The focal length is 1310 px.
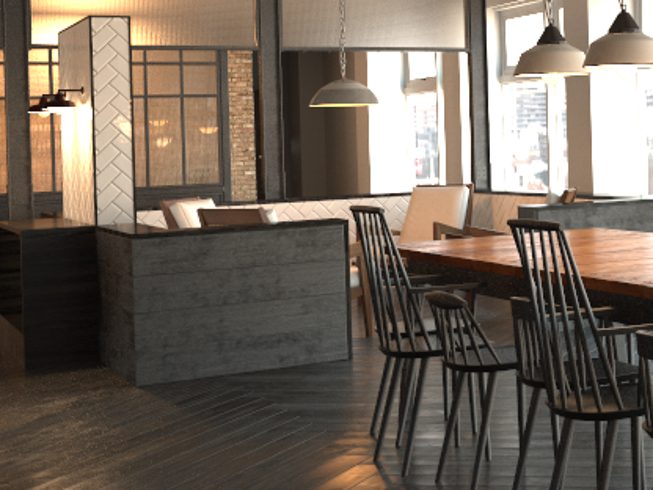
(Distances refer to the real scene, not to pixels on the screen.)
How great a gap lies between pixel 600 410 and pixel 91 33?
570 centimetres

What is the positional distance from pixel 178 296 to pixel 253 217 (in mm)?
856

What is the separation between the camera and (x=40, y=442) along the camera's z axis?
657 cm

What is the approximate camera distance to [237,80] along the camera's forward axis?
1704cm

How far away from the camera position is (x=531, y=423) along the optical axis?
4.62 m

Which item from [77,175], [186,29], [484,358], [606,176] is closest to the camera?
[484,358]

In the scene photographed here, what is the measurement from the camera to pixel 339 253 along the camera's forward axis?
8101 millimetres

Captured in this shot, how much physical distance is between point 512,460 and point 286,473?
2.85ft

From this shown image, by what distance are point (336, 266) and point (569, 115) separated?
13.1 ft

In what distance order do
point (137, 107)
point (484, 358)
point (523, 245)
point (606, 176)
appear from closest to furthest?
point (523, 245) → point (484, 358) → point (606, 176) → point (137, 107)

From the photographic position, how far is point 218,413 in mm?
6840

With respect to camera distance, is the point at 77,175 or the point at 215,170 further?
the point at 215,170

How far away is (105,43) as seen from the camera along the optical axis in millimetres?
8825

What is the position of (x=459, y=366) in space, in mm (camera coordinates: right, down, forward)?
(474, 441, 4844)

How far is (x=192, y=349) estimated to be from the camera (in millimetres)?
7892

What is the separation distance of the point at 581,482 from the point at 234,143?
12566mm

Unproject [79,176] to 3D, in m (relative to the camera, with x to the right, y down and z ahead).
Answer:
(-1.51, -0.46, 9.40)

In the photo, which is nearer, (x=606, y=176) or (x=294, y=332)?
(x=294, y=332)

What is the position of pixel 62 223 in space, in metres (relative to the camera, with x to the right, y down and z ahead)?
(-1.58, -0.16, 9.27)

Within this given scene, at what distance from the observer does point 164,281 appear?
25.7 feet

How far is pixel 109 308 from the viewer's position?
335 inches

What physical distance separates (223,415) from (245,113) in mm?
10587

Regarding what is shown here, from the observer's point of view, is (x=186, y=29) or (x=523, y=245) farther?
(x=186, y=29)
